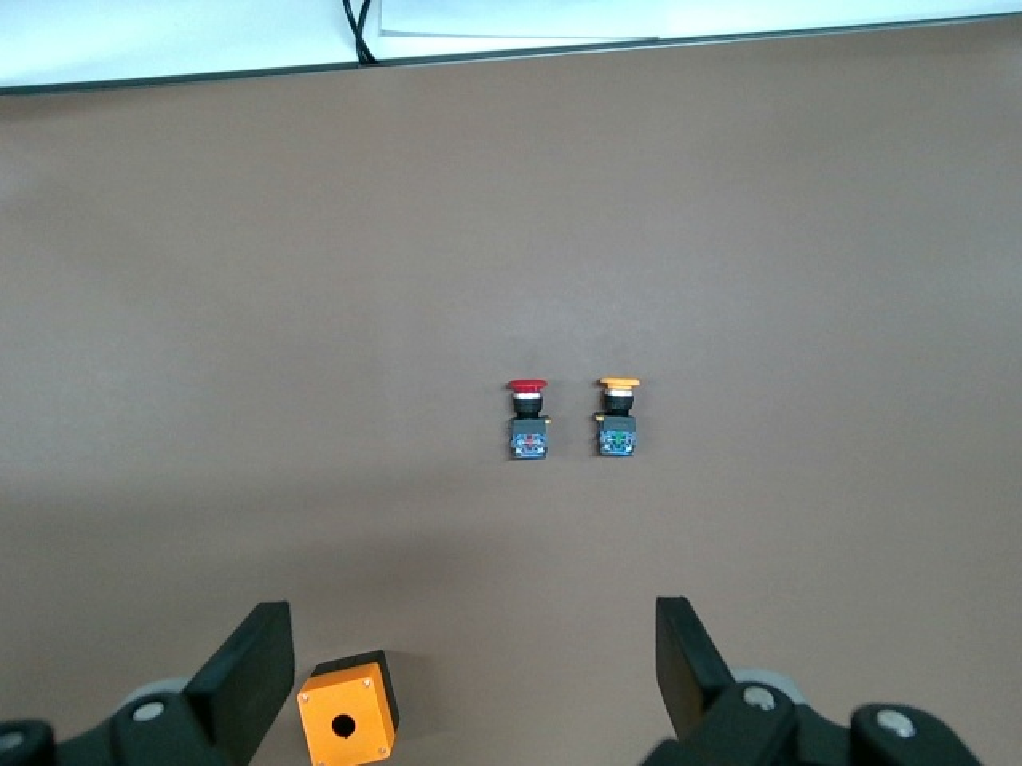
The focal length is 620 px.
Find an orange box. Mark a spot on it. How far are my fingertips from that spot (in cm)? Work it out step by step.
Where the fingertips would meet: at (473, 610), depth ~ 16.4 cm
Orange box: at (345, 701), depth ~ 56.5 cm
Ahead = object depth - fingertip depth = 56.5 - 16.4 = 40.1 cm
Right of the fingertips ~ -14.5 cm
Down from the fingertips ~ 23.1 cm
Straight-line distance = sqrt(ahead**2 + right**2 + down**2) = sqrt(40.1**2 + (-14.5)**2 + 23.1**2) = 48.5 cm
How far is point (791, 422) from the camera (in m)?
0.64
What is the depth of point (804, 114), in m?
0.64
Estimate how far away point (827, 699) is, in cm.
63.9
